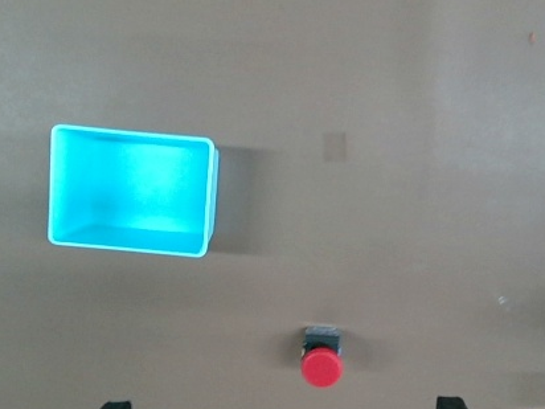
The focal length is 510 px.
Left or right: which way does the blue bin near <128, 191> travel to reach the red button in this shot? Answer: right
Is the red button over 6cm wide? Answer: No.
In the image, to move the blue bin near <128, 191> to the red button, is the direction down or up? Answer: down
